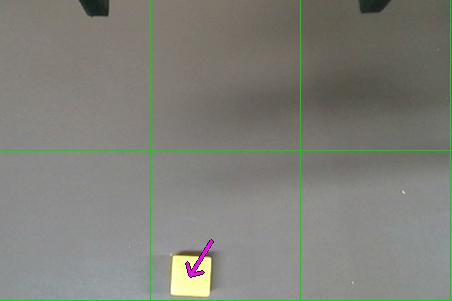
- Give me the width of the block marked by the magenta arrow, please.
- 5 centimetres
